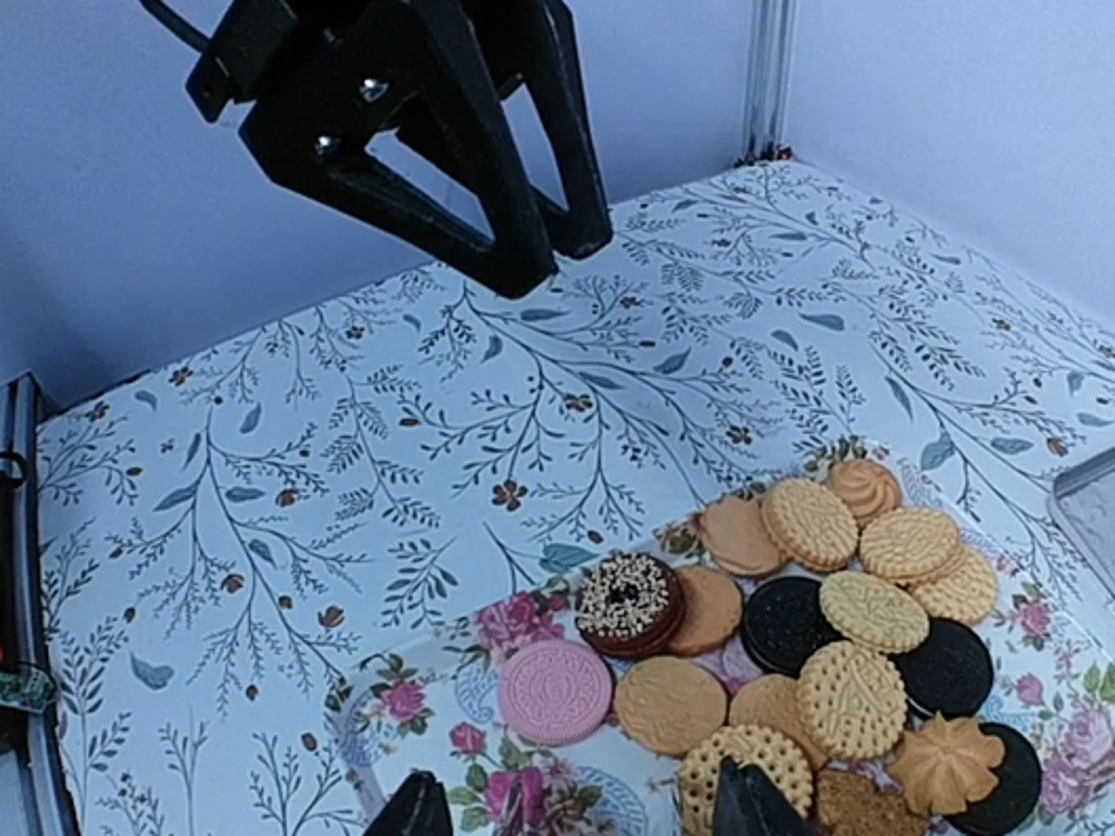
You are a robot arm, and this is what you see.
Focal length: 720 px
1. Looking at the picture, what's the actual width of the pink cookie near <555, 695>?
About 1.7in.
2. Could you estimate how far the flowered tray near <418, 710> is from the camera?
Somewhere near 10.4in.
